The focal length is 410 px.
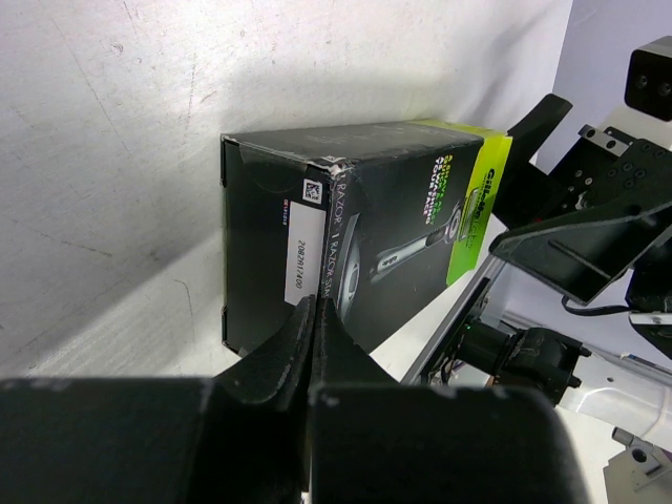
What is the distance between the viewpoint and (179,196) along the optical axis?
14.7 centimetres

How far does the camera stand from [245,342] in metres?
0.184

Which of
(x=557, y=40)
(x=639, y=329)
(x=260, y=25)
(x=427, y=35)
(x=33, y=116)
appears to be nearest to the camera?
(x=33, y=116)

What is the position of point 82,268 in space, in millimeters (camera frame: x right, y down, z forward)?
(-79, 4, 128)

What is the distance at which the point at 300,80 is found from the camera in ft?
0.576

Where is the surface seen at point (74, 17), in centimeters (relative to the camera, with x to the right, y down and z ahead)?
(-6.6, -6.1, 10.4)

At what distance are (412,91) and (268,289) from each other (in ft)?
0.536

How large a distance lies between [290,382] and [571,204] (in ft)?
1.000

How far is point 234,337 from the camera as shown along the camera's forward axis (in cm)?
18.8

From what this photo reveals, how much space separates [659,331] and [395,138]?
11.80 inches

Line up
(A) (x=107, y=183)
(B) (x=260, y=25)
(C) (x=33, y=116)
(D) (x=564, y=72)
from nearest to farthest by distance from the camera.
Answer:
1. (C) (x=33, y=116)
2. (A) (x=107, y=183)
3. (B) (x=260, y=25)
4. (D) (x=564, y=72)

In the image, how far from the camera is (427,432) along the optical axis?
3.1 cm

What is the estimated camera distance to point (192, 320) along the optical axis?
0.570 ft

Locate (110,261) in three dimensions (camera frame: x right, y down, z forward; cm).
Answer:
(-7.4, 0.2, 13.5)

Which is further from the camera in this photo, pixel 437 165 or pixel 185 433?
pixel 437 165

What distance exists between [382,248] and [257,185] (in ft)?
0.188

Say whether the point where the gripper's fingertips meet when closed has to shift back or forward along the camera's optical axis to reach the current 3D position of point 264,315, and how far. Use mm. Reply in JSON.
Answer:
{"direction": "forward", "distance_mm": 21}

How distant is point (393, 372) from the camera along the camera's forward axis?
0.413 meters

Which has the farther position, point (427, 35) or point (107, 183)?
point (427, 35)

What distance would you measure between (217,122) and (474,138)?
13.5 centimetres

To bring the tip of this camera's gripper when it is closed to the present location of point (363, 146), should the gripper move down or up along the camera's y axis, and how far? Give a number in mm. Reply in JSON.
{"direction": "up", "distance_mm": 61}

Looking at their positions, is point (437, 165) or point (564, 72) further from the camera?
point (564, 72)

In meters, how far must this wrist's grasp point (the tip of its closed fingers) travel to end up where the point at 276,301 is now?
0.022

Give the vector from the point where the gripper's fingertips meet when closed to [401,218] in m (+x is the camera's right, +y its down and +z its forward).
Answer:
(0.034, -0.033, 0.027)

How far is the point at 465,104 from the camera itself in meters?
0.327

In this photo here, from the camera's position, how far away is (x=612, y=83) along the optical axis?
0.553 metres

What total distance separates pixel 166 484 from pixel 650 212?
279 millimetres
